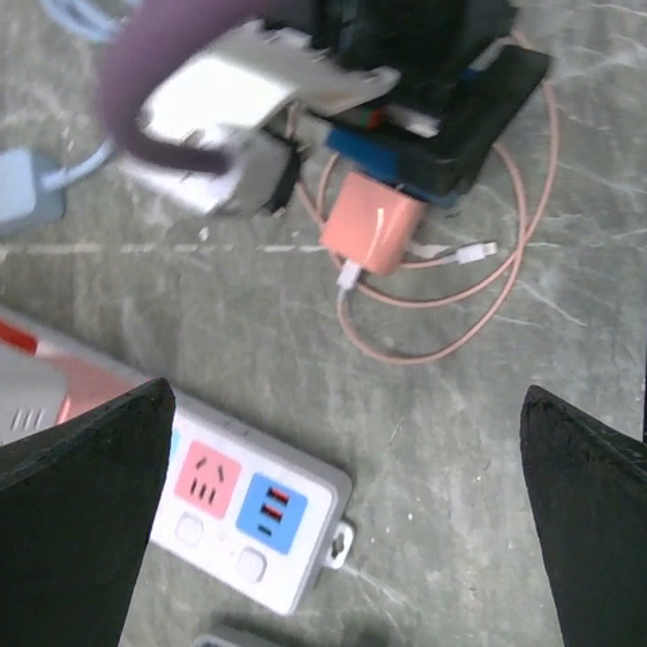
Input: Which way is the white power strip seen at 251,508, left or right of the gripper jaws?
Output: Left
Input: fingertips to the white power strip seen at 251,508, forward component along the gripper's pointing direction only, in cm?
Output: 4.1 cm
